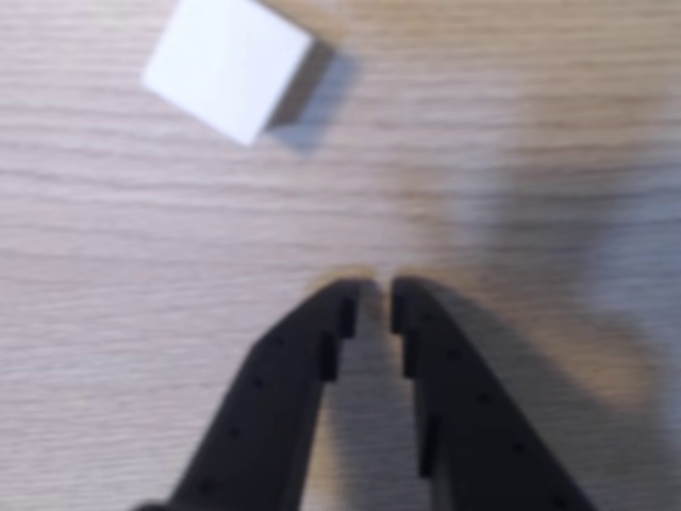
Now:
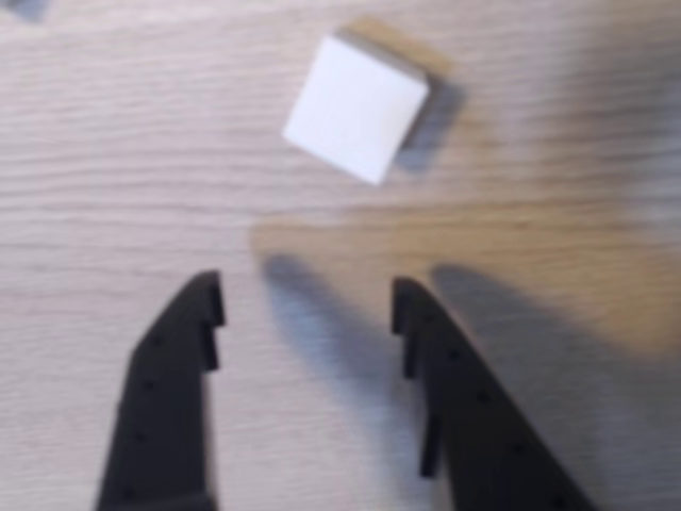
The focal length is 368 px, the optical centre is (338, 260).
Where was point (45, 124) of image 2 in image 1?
out of view
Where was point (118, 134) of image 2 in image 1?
out of view
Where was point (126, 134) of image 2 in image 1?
out of view
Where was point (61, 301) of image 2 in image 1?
out of view
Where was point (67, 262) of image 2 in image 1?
out of view
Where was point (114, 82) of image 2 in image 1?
out of view
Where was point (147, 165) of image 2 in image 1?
out of view
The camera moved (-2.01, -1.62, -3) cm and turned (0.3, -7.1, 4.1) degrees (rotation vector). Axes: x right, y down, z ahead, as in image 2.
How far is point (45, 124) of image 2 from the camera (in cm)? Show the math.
Match in image 1: out of view, so can't triangulate
Depth ≈ 12.7 cm
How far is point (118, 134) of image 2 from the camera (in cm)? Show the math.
Match in image 1: out of view, so can't triangulate
Depth ≈ 12.6 cm
